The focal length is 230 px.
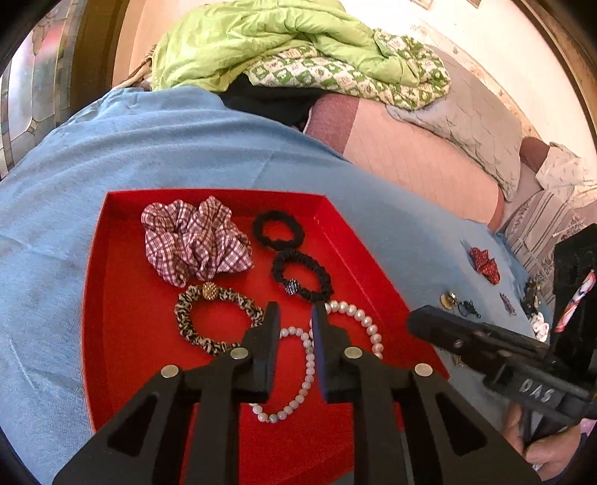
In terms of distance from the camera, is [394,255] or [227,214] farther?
[394,255]

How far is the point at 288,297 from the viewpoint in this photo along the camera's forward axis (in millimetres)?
187

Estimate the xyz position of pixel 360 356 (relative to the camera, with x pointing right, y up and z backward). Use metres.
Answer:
(0.023, -0.039, -0.076)

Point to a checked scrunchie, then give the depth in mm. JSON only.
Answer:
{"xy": [194, 239], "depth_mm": 151}

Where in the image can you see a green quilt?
[261, 37]

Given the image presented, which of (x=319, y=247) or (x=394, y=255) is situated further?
(x=394, y=255)

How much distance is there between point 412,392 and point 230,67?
65.6cm

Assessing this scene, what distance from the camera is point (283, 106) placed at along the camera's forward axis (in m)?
0.511

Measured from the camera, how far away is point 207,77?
398 millimetres

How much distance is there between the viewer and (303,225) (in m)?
0.264

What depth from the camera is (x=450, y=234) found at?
0.448 meters

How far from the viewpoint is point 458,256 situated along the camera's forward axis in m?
0.384

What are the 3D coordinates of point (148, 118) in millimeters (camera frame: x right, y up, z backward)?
(-264, 235, -296)

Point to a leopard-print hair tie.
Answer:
(216, 321)

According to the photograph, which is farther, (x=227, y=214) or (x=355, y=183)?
(x=355, y=183)

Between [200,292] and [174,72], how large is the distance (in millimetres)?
544

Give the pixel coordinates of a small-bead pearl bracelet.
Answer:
(308,378)

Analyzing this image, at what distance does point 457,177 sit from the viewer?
1.839 feet

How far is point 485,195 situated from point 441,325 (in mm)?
778

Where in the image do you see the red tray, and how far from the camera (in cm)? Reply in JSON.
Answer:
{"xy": [112, 299], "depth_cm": 12.2}

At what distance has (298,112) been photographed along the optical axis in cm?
53.0

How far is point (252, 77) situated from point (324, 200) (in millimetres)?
440
